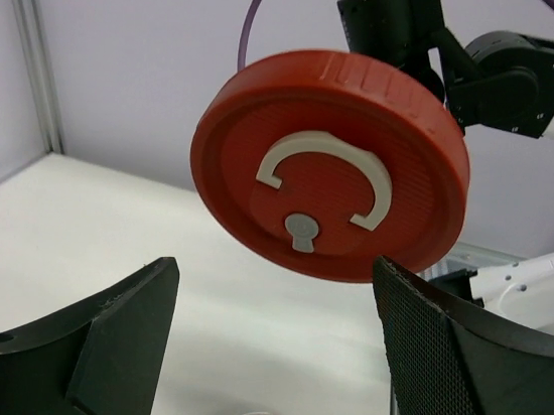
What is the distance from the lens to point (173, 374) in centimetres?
44.9

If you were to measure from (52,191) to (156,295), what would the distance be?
67.0 cm

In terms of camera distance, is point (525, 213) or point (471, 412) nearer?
point (471, 412)

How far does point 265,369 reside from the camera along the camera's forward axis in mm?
476

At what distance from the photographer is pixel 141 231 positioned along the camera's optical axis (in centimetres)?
64.1

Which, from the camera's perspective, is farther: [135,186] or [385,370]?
[135,186]

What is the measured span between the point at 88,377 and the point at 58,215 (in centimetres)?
64.5

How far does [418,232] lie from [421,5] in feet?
0.639

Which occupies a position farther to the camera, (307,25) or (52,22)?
(52,22)

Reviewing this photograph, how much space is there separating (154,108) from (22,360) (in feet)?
2.445

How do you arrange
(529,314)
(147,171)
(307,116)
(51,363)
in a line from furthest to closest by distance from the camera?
(147,171)
(529,314)
(307,116)
(51,363)

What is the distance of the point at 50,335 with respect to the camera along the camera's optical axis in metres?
0.076

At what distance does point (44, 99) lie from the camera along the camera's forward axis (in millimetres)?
771

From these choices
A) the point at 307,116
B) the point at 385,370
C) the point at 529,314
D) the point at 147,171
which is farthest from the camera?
the point at 147,171

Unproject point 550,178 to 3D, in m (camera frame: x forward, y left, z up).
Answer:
(0.653, -0.451, 0.047)

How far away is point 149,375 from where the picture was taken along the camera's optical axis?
0.386 ft

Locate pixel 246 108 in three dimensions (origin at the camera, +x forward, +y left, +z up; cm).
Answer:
(14.5, 1.1, 3.6)

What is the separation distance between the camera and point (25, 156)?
0.768 m

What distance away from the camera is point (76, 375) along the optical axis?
0.076 meters

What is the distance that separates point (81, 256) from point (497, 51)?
1.850ft

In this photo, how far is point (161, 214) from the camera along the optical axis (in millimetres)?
685

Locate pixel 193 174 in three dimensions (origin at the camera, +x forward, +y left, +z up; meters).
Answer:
(0.175, 0.037, 0.015)

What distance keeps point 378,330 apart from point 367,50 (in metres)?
0.395
